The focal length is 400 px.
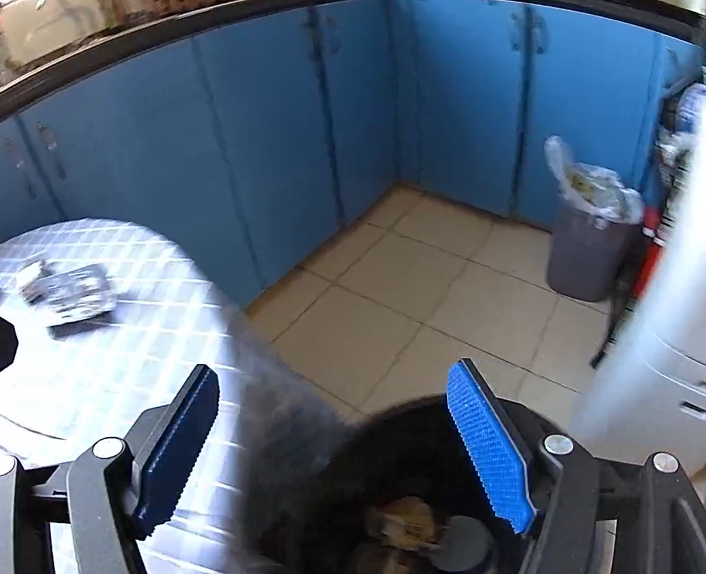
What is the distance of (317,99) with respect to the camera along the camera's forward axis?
97.0 centimetres

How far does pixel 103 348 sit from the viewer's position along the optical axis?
0.256 meters

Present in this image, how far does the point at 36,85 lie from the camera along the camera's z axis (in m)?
0.423

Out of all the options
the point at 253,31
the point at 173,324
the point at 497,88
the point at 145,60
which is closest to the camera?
the point at 173,324

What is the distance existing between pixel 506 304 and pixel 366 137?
0.668 metres

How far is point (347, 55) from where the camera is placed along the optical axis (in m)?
0.985

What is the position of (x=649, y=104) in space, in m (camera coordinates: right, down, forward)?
(0.802, -0.466, 0.765)

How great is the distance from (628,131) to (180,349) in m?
1.165

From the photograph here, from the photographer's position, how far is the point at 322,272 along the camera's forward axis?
1.199 metres

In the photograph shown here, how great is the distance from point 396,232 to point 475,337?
481 millimetres

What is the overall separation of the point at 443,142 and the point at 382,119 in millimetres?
217

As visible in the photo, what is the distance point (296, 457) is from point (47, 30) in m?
1.118

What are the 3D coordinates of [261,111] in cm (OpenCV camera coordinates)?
(-20.8, -40.1, 84.1)

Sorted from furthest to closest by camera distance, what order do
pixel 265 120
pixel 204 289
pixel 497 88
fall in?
pixel 497 88 → pixel 265 120 → pixel 204 289

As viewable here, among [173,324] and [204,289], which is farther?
[204,289]

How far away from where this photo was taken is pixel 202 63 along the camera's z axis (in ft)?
2.170

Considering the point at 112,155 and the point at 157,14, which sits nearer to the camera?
the point at 112,155

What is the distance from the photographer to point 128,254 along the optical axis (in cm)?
33.7

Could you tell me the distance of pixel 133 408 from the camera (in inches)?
8.63

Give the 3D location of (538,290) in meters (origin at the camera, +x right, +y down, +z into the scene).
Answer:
(0.538, 0.016, 1.076)

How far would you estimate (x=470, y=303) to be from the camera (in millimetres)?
1068

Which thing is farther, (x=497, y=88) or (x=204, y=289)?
(x=497, y=88)

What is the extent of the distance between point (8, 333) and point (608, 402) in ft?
2.672
